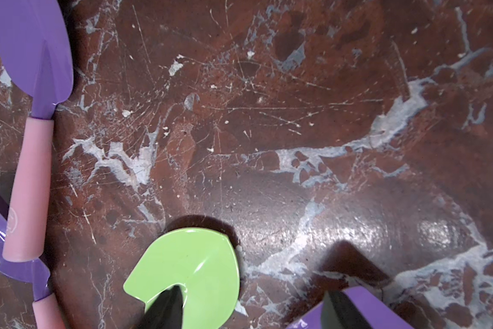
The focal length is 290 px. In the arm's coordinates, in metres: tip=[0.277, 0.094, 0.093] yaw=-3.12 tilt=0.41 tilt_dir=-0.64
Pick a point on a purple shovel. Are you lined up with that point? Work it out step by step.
Purple shovel: pixel (30, 27)
Spot straight below the gripper: (299, 195)
Error right in the picture ~ -0.194 m
Error up in the picture ~ 0.096 m
Picture right, in the arm's axes = (cos(yaw), sin(yaw)) = (cos(-3.12), sin(-3.12)) = (-1.000, -0.022)
Picture up, in the arm's axes = (-sin(yaw), cos(yaw)) = (0.022, -1.000)
Move = error right * picture right + error up * picture up = -0.194 * (-1.000, -0.022) + 0.096 * (0.022, -1.000) = (0.196, -0.092) m
New position = tip + move = (0.277, 0.094) + (0.196, -0.092) = (0.473, 0.002) m
Distance to move = sqrt(0.196**2 + (-0.092)**2) = 0.217 m
Lined up (within 0.02 m)? 0.217 >= 0.02, so no
